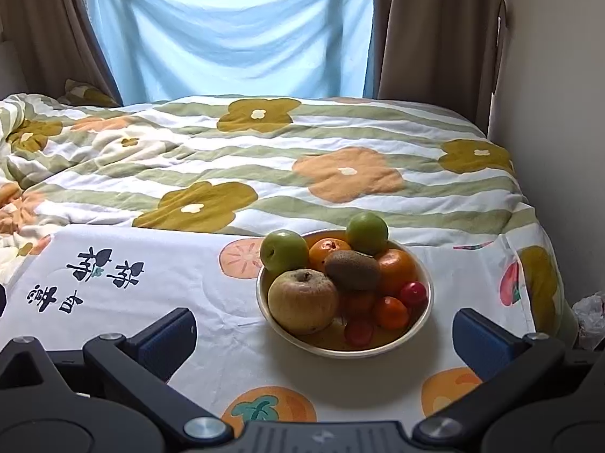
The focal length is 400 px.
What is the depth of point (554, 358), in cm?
7.5
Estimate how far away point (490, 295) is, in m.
0.469
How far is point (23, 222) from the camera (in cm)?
87.7
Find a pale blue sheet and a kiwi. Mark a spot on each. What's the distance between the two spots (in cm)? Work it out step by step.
Pale blue sheet: pixel (281, 23), depth ≈ 156.5 cm
Kiwi: pixel (349, 268), depth ≈ 41.4 cm
Difference across the image ≈ 89.6 cm
Depth difference = 156.5 − 41.4 = 115.1 cm
Total distance = √(difference across the image² + depth difference²) = √(89.6² + 115.1²) = 145.9 cm
